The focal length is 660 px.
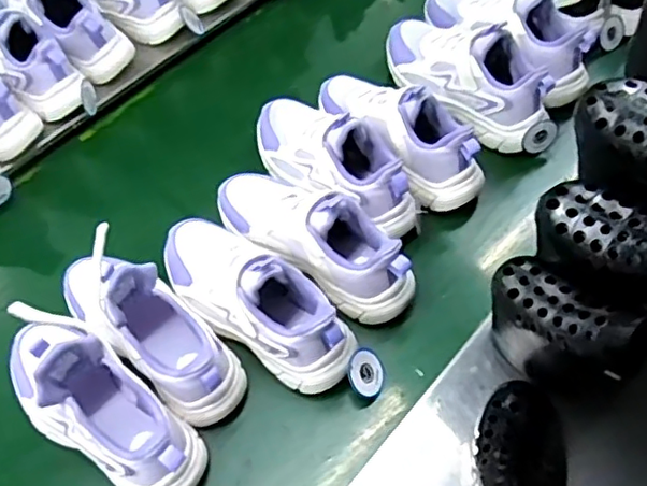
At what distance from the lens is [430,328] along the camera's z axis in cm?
70.7

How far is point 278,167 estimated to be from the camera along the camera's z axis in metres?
0.798

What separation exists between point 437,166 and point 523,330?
0.260 meters

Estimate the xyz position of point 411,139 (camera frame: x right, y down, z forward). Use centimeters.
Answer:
(9.7, -11.5, 73.4)

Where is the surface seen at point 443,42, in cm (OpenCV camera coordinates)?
(15.2, -25.5, 83.9)

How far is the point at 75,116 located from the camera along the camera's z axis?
845mm

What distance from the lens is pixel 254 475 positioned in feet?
2.069

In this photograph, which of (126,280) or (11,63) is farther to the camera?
(11,63)

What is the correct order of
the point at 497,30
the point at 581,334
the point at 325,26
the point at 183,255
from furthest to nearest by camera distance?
1. the point at 325,26
2. the point at 497,30
3. the point at 183,255
4. the point at 581,334

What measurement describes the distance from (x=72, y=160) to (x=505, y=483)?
0.643m

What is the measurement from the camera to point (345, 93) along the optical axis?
2.681 feet

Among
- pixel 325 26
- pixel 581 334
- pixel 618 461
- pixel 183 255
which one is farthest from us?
pixel 325 26

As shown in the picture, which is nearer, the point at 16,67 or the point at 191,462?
the point at 191,462

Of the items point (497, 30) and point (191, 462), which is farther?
point (497, 30)

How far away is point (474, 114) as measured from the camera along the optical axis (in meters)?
0.809

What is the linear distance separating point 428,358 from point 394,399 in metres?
0.061

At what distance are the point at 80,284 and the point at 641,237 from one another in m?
0.529

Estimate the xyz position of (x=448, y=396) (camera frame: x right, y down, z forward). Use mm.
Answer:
(118, 144, 622)

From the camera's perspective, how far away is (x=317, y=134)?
0.746 meters

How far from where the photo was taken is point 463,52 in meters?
0.797

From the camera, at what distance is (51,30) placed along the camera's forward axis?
2.686ft

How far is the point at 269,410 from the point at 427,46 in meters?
0.497

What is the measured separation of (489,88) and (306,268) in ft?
1.009
